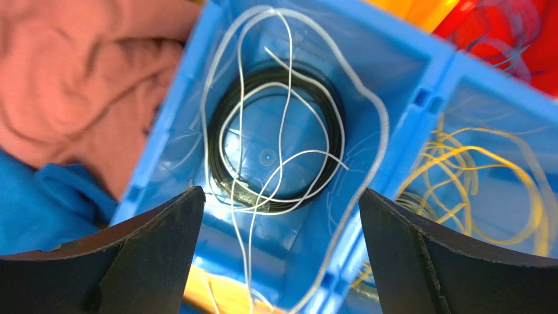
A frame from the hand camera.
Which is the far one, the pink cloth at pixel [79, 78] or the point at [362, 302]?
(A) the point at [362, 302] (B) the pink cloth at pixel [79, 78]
A
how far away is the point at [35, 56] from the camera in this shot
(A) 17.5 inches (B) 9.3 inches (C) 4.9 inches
B
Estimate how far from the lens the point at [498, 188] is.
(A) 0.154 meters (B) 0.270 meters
B
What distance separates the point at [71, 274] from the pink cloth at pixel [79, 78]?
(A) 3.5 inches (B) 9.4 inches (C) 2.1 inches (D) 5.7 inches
B
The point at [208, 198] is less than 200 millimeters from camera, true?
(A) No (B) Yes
A
